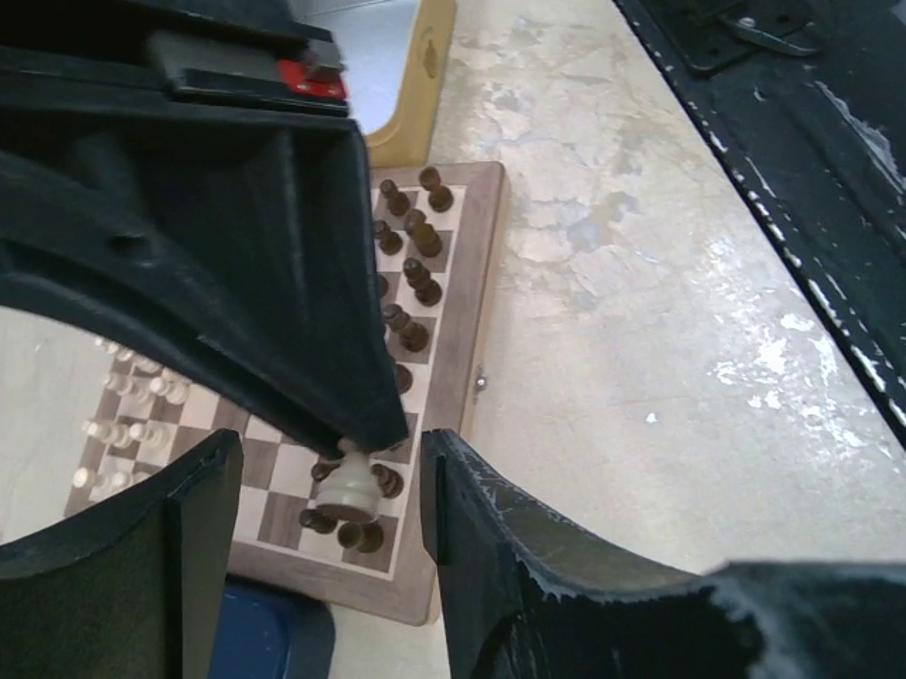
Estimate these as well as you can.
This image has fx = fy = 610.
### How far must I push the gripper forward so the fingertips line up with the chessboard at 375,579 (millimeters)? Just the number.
51

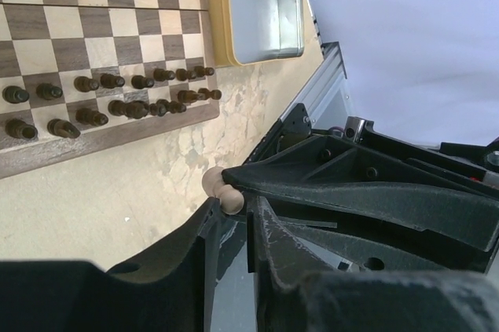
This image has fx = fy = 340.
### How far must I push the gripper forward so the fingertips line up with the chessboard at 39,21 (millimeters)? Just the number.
202

